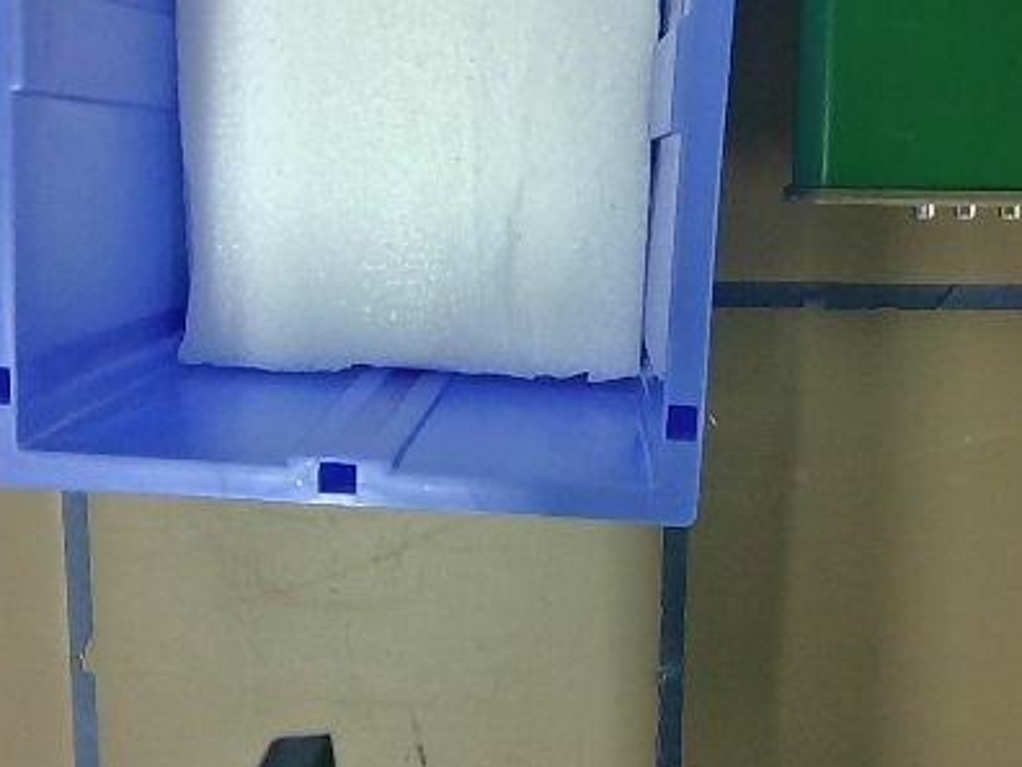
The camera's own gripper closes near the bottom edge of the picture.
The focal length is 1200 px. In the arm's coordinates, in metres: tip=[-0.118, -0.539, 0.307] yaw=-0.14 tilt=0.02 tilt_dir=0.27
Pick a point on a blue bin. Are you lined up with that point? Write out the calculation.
Blue bin: pixel (91, 406)
Going straight down, the gripper lands at: (637, 457)
Offset right in the picture ≈ -0.169 m
Offset up in the picture ≈ 0.015 m
Picture right, in the arm's axes = (cos(yaw), sin(yaw)) = (cos(-0.14), sin(-0.14)) = (0.990, -0.140)
Picture up, in the arm's axes = (-sin(yaw), cos(yaw)) = (0.140, 0.990)
Move = offset right * picture right + offset up * picture up = -0.169 * (0.990, -0.140) + 0.015 * (0.140, 0.990) = (-0.165, 0.039) m
New position = tip + move = (-0.118, -0.539) + (-0.165, 0.039) = (-0.283, -0.500) m
Length of the move = sqrt((-0.165)^2 + 0.039^2) = 0.170 m
Lined up (within 0.02 m)? 0.170 >= 0.02, so no
